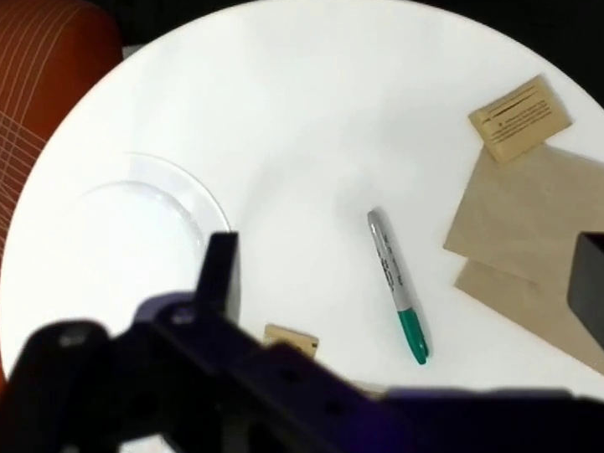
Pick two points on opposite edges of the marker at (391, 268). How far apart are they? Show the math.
Physical size ≈ 13.9 cm
Edge pixels: (372, 210), (423, 363)
Size in the image = √((423 − 372)² + (363 − 210)²) = 161 px
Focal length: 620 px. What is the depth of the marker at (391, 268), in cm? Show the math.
Depth = focal length × physical size ÷ size in the image = 620 × 13.9 ÷ 161 = 53.5 cm
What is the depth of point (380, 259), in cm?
52.4
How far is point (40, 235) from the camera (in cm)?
55.9
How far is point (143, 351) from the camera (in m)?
0.113
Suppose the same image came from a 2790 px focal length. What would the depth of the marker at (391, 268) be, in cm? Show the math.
Depth = focal length × physical size ÷ size in the image = 2790 × 13.9 ÷ 161 = 240.9 cm
